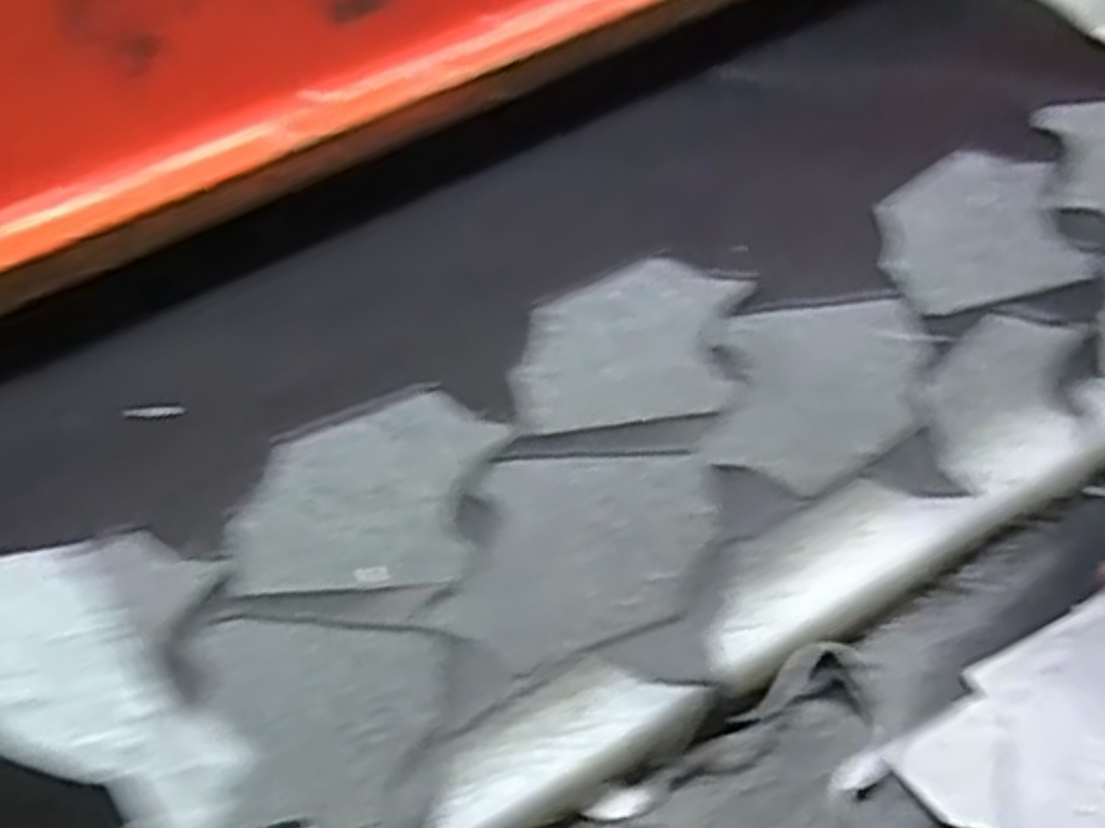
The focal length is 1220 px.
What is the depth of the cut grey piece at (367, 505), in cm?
55.3
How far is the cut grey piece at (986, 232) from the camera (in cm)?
64.6
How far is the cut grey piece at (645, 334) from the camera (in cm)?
61.3
